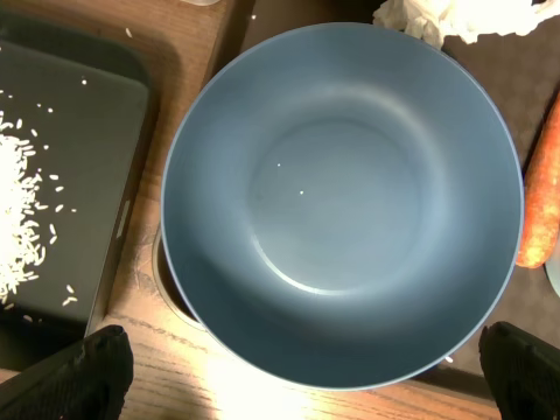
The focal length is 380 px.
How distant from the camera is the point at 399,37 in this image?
8.07 inches

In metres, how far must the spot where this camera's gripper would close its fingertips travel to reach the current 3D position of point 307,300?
0.159

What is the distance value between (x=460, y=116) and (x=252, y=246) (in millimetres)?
152

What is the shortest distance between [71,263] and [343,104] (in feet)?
0.663

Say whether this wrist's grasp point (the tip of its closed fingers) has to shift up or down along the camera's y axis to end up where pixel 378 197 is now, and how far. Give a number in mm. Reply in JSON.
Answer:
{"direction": "up", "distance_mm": 42}

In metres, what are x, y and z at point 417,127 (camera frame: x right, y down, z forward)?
(0.089, -0.054, 0.241)

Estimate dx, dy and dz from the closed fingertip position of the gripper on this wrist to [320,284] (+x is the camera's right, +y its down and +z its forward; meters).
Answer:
(0.022, 0.016, 0.158)

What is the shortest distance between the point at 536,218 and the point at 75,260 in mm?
297

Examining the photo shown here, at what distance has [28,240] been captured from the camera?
0.248 metres

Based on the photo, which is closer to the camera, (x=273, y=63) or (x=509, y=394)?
(x=509, y=394)

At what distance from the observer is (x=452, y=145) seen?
0.232 metres

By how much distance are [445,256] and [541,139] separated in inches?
4.09

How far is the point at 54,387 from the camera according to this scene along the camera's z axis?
70mm

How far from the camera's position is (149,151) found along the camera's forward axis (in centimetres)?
25.1

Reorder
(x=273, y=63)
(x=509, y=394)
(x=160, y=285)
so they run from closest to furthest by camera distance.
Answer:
(x=509, y=394) → (x=273, y=63) → (x=160, y=285)

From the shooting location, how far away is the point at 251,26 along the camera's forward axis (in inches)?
9.65

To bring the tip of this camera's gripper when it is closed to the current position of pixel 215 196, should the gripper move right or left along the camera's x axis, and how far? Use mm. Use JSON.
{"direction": "left", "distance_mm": 45}

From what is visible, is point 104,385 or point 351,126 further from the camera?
point 351,126

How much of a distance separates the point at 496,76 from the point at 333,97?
11.5cm

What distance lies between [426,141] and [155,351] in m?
0.226

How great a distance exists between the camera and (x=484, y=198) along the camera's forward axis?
222mm

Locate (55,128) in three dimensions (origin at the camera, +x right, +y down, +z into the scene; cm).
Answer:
(-14.1, -5.1, 24.6)

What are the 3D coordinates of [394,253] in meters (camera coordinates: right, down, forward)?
(0.078, 0.030, 0.252)

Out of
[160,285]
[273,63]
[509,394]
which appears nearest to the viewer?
[509,394]

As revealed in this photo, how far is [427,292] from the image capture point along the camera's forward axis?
0.239 meters

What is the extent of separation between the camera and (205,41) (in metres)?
0.248

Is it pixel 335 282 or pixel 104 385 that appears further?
pixel 335 282
